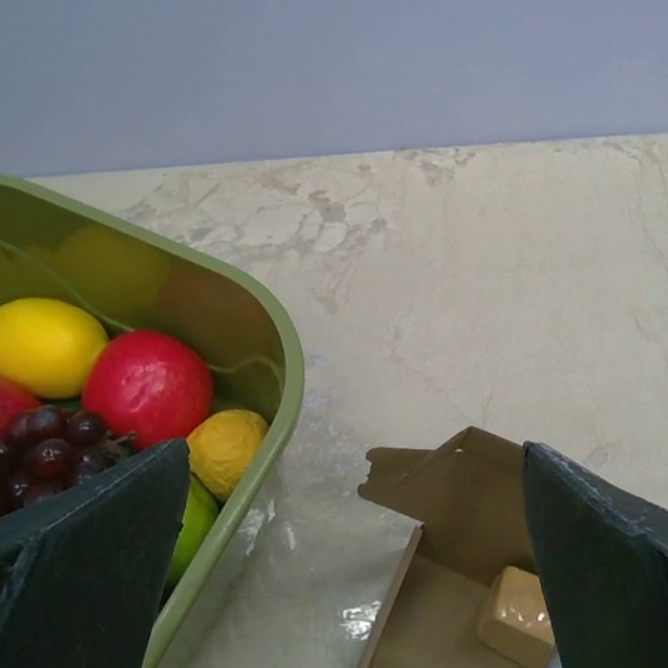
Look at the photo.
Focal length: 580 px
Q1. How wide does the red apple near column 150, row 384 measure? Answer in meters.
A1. 0.071 meters

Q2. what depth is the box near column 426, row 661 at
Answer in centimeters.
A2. 36.4 centimeters

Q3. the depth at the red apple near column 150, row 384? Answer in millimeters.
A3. 341 millimeters

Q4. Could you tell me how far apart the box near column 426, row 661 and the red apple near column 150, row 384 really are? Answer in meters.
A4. 0.244 meters

